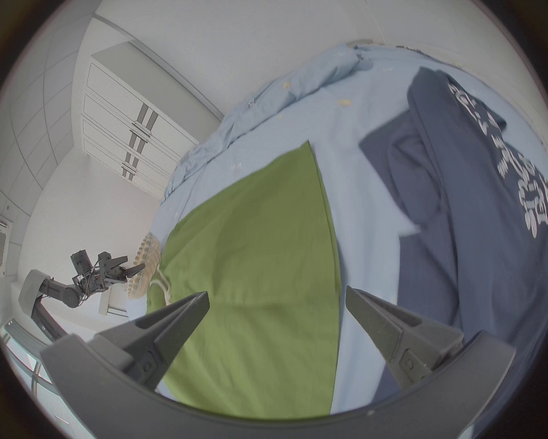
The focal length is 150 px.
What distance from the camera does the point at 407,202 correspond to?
0.114 m

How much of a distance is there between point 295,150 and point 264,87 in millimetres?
534

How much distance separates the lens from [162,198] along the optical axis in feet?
3.680

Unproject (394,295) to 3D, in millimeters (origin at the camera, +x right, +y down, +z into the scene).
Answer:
(103, 65, 95)

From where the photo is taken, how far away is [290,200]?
20.4 centimetres

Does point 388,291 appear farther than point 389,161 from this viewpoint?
No

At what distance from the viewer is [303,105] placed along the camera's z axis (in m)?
0.367

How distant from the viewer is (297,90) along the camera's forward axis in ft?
1.279

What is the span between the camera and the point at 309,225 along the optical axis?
165 millimetres

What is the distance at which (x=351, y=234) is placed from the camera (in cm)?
14.3

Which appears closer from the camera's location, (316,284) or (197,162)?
(316,284)

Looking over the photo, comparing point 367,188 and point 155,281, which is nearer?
point 367,188

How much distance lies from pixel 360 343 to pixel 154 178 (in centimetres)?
235.1

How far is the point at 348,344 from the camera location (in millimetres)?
96

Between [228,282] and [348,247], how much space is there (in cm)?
14.8

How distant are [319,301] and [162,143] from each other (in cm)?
174.1

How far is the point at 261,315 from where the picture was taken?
150mm

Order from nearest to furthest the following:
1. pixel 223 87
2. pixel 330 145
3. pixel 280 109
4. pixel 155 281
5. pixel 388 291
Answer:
1. pixel 388 291
2. pixel 330 145
3. pixel 155 281
4. pixel 280 109
5. pixel 223 87

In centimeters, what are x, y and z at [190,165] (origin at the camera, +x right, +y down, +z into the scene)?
(-48.8, -32.0, 77.5)

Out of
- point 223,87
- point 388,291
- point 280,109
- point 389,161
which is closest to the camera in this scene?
point 388,291

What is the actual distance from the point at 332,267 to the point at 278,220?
9.2 cm

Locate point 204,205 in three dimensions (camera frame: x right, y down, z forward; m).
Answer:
(-0.189, -0.041, 0.383)

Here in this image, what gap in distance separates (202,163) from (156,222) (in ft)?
2.020
